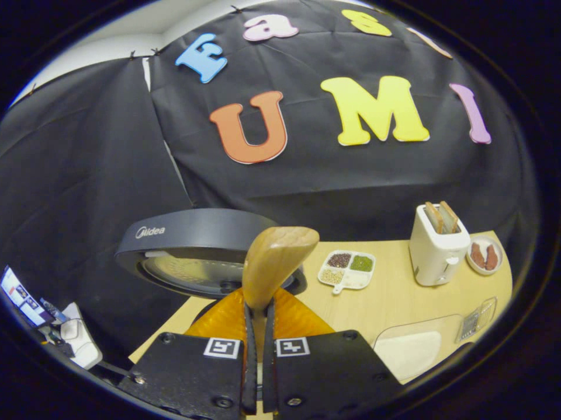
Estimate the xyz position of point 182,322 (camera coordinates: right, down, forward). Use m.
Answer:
(-0.266, 0.368, 0.388)

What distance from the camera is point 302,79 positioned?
50.9 cm

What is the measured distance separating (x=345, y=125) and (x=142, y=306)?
3.947 feet

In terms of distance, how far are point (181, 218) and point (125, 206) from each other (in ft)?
2.277

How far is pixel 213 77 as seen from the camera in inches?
21.27

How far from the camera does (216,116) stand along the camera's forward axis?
622 millimetres

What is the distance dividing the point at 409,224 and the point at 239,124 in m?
0.815

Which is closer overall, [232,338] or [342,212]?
[232,338]

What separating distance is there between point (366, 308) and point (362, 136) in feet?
1.980

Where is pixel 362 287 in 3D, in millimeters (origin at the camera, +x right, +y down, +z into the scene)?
(229, 234, 432)

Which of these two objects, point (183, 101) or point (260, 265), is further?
point (183, 101)

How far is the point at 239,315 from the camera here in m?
0.094

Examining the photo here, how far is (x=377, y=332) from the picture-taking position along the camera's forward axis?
0.295 meters

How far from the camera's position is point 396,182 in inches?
23.50

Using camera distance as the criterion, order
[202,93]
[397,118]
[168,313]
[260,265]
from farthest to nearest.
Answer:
[168,313], [202,93], [397,118], [260,265]

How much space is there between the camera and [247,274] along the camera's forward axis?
0.101 meters

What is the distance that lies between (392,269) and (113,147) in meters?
1.129

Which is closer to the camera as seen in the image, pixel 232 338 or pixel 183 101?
pixel 232 338

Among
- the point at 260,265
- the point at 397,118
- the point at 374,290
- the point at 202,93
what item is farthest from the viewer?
the point at 202,93

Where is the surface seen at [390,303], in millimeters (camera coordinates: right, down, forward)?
(293, 266, 361)

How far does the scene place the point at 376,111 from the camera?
0.511 meters

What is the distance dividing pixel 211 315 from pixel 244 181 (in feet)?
2.212

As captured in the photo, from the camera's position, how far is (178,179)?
0.744 metres
